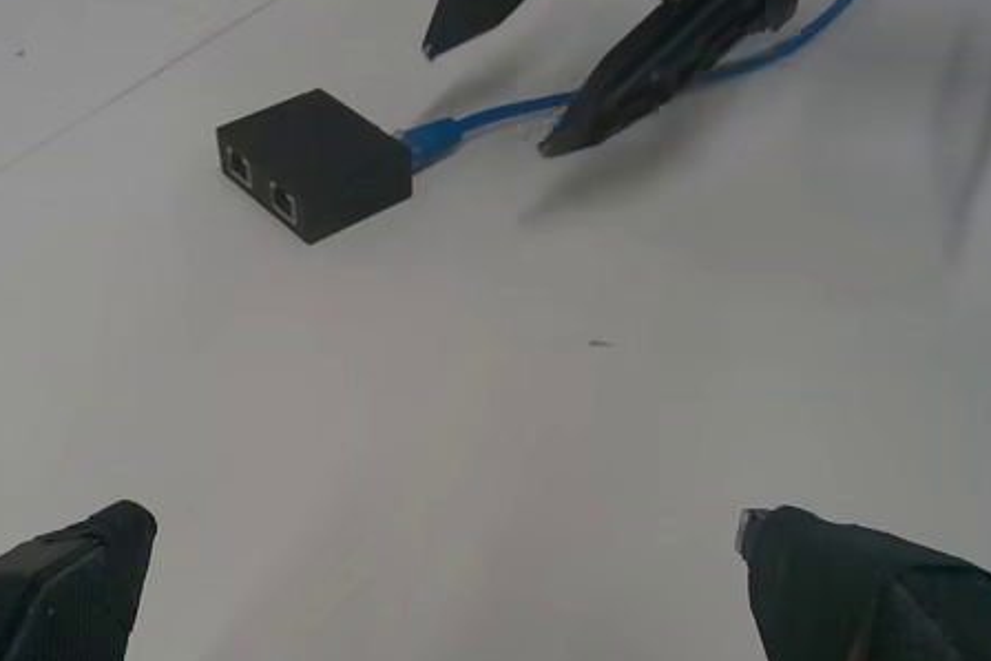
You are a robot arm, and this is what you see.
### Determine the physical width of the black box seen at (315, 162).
~5.0 cm.

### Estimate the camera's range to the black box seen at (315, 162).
~28.8 cm.

